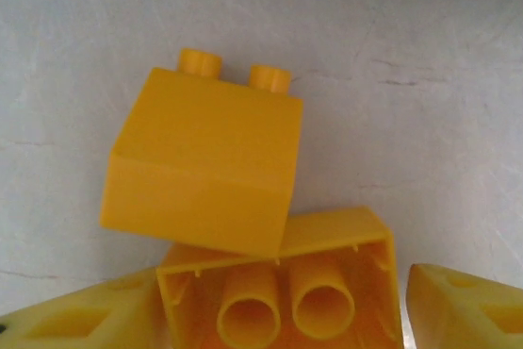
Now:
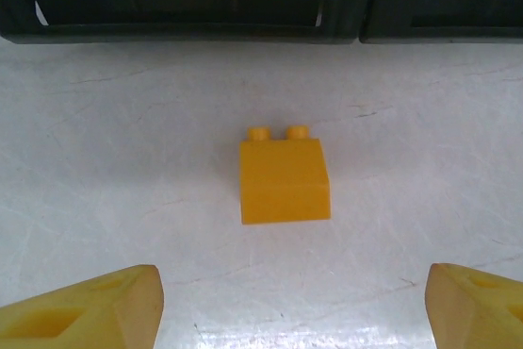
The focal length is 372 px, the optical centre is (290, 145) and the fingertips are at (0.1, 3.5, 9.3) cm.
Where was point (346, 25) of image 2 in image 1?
out of view
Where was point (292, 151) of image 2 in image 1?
[246, 110]
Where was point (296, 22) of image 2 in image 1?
out of view
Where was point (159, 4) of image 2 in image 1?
out of view
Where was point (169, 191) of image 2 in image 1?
[34, 122]
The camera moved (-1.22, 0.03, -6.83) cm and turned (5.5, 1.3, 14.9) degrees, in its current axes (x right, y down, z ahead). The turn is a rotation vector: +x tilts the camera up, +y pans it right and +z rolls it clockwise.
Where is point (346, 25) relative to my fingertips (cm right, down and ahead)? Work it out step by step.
Match in image 1: out of view, so can't triangulate
Estimated depth ~ 12.7 cm
Right of the camera = (x - centre x) * depth / focal length = (346 - 290) * 12.7 / 372 = 1.9 cm
Down from the camera = (y - centre y) * depth / focal length = (25 - 145) * 12.7 / 372 = -4.1 cm
Offset = (right, down, depth) - fingertips = (1.9, -4.1, 12.7) - (0.1, 3.5, 9.3) = (1.8, -7.6, 3.4) cm
If I closed now, would that point be between the fingertips? no
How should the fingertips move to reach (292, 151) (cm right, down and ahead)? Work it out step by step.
Match in image 1: (246, 110)
Lens distortion: small
Corrected for the turn = (246, 110) rotated by (-5.5, -1.3, -14.9) degrees = (235, 159)
Parallax in x = 235 - 292 = -57 px
Pixels from centre = 235 - 290 = -55 px
Depth = (focal length * move right - pixels from centre * move ahead) / parallax = (372 * (-1.22) - (-55) * (-6.83)) / (-57) = (-453.84 - 375.65) / (-57) = -829.49 / (-57) = 14.6 cm
Right of the camera = (x - centre x) * depth / focal length = (292 - 290) * 14.6 / 372 = 0.1 cm
Down from the camera = (y - centre y) * depth / focal length = (151 - 145) * 14.6 / 372 = 0.2 cm
Offset = (right, down, depth) - fingertips = (0.1, 0.2, 14.6) - (0.1, 3.5, 9.3) = (0.0, -3.3, 5.3) cm
If I closed now, would that point be between the fingertips? no
